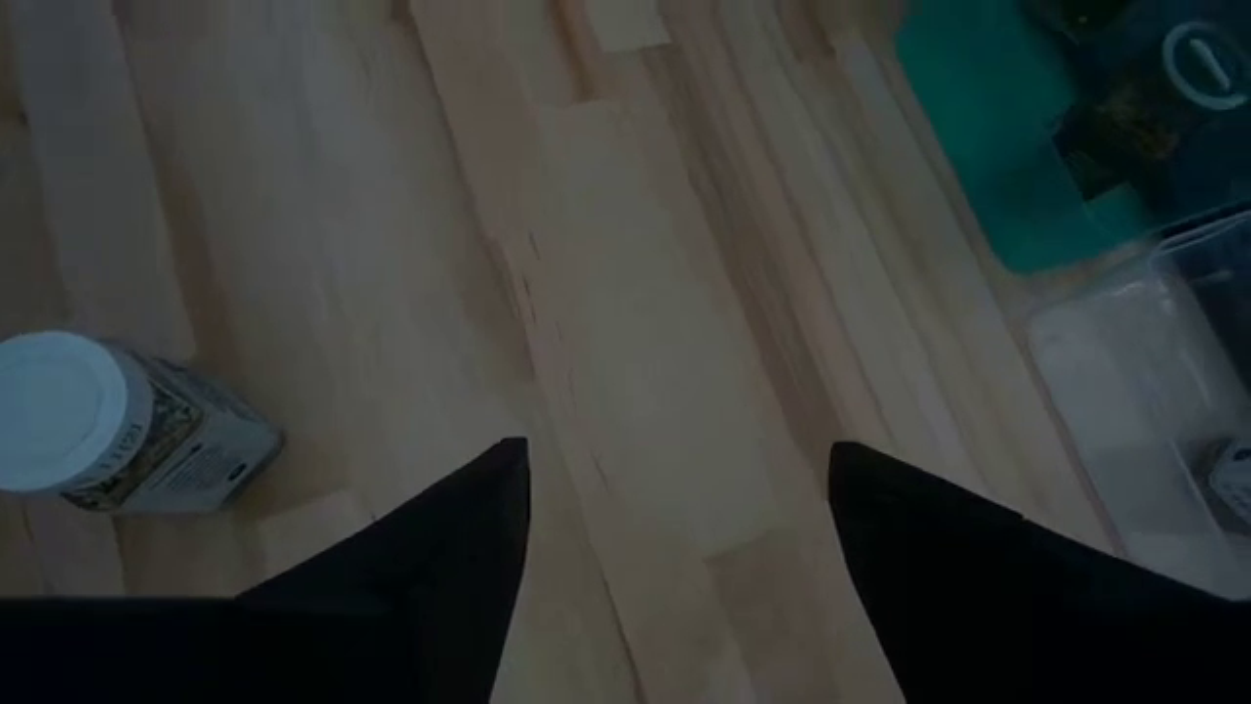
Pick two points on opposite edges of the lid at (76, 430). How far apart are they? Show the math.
Physical span: about 4.2 cm
Opposite edges: (76, 335), (76, 484)
Apparent span = 484 - 335 = 149 px
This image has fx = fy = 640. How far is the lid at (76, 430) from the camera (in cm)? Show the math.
Depth = focal length * physical span / apparent span = 640 * 4.2 / 149 = 18.0 cm
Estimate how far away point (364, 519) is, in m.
0.277
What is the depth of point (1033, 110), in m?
0.313
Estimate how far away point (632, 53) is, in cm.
35.8
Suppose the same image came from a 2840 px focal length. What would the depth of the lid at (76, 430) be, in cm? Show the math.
Depth = focal length * physical span / apparent span = 2840 * 4.2 / 149 = 80.1 cm
